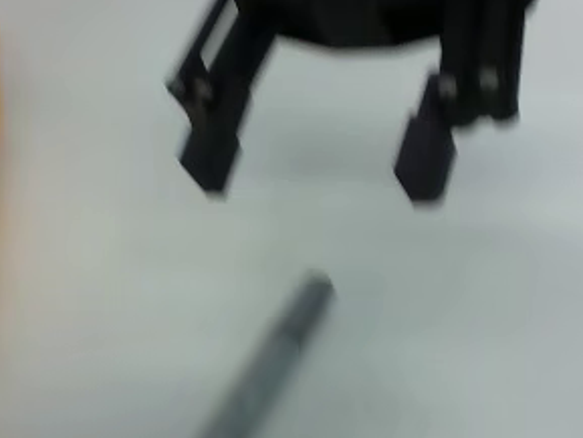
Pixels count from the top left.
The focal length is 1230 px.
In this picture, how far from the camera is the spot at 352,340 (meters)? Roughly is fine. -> 0.44
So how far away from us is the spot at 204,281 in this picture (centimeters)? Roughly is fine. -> 46
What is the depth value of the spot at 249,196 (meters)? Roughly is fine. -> 0.50
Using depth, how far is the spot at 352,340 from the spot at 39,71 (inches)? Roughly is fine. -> 8
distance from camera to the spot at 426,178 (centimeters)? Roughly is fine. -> 32
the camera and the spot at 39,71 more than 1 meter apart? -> no
